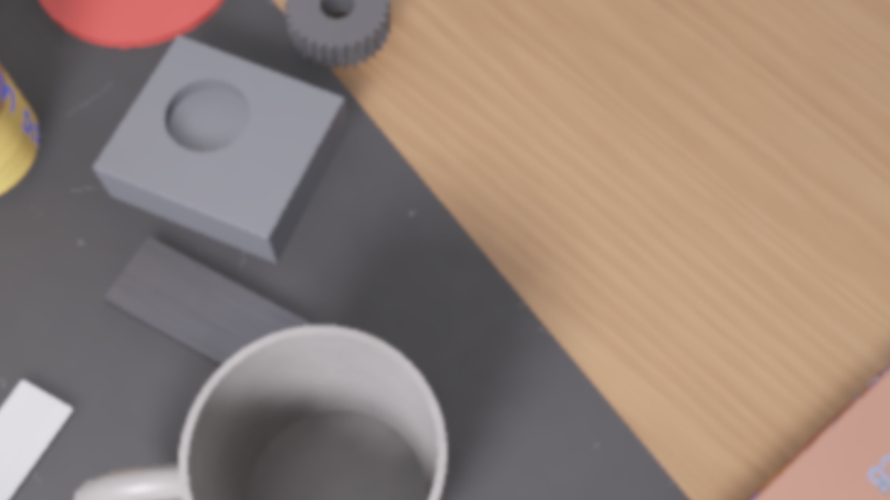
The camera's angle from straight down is 23 deg.
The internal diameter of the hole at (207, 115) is 3cm.
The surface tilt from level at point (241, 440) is 87 deg.
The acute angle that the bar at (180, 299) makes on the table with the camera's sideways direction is 29 deg.
